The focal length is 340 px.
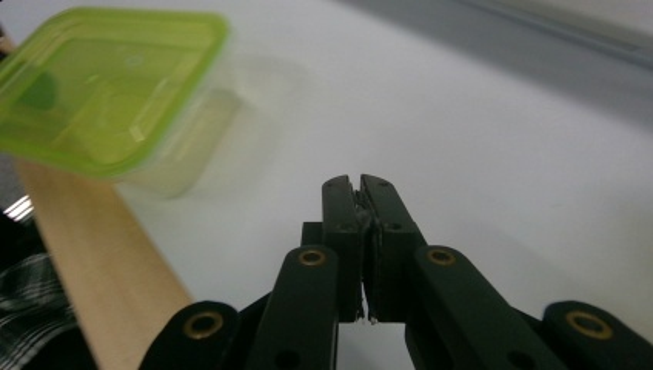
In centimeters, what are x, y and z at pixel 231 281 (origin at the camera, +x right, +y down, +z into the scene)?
(-4.7, 4.8, 16.5)

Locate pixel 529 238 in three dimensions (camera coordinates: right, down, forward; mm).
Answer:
(90, 24, 148)

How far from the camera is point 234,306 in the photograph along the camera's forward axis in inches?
6.26

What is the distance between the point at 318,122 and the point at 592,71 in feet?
0.505

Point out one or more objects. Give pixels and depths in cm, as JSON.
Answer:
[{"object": "container", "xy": [108, 93], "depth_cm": 23.7}]

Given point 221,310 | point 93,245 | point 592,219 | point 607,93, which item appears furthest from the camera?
point 93,245

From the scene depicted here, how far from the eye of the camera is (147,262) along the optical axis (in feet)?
0.631

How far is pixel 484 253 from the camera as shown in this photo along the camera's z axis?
0.487 ft

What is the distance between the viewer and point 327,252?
0.245ft

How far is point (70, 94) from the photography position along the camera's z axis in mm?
225

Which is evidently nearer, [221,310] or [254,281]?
[221,310]

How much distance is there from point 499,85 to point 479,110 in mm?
21

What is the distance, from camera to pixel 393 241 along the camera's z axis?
7.7 centimetres

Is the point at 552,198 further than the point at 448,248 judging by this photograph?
Yes

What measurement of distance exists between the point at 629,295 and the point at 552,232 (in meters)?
0.034

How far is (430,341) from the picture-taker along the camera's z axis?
0.063 metres

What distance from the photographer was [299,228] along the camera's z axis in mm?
171

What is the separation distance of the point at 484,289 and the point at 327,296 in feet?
0.096
